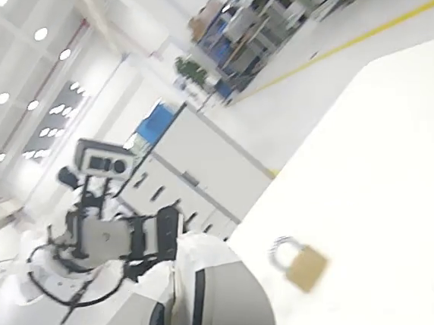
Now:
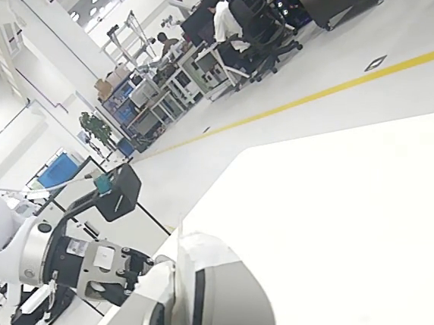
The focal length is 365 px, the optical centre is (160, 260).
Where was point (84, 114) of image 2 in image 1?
[179, 59]
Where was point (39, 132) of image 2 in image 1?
[136, 85]
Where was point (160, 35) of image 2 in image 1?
out of view
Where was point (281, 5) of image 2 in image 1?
out of view
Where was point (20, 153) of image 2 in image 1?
[121, 110]
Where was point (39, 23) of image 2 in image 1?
out of view
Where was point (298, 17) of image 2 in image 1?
out of view
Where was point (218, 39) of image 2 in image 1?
out of view
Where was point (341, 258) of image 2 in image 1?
out of view
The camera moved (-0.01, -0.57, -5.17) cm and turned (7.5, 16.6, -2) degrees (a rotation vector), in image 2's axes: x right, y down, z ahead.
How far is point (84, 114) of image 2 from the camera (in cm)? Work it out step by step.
Match in image 1: (179, 59)
Lens distortion: small
Corrected for the turn = (179, 59) rotated by (-7.5, -16.6, 2) degrees = (80, 113)
Shift in x = 80 - 84 = -4 px, too small to triangulate
Estimated depth ≈ 598.1 cm
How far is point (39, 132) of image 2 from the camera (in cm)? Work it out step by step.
Match in image 1: (136, 85)
Lens distortion: small
Corrected for the turn = (136, 85) rotated by (-7.5, -16.6, 2) degrees = (34, 130)
Shift in x = 34 - 39 = -5 px, too small to triangulate
Estimated depth ≈ 613.4 cm
